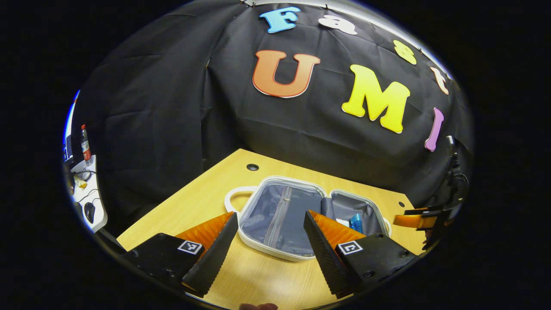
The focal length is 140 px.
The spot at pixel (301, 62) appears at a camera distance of 0.480 m.
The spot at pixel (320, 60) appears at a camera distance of 0.453 m.
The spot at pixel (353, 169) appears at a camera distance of 0.620 m.
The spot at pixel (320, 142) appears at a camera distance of 0.608 m.
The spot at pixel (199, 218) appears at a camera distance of 0.285 m.
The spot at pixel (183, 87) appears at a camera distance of 0.460 m.
